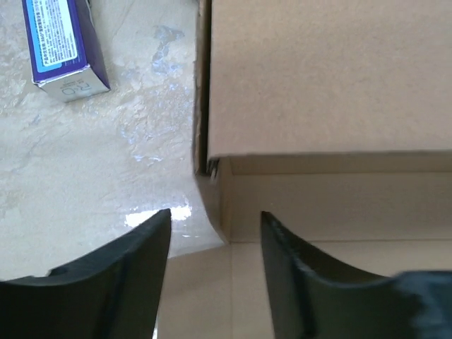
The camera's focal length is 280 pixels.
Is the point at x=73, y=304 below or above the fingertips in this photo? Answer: below
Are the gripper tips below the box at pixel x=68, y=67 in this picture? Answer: yes
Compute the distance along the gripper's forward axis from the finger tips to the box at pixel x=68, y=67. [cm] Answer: 13.9 centimetres
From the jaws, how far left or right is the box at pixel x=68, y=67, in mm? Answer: left by 128 millimetres
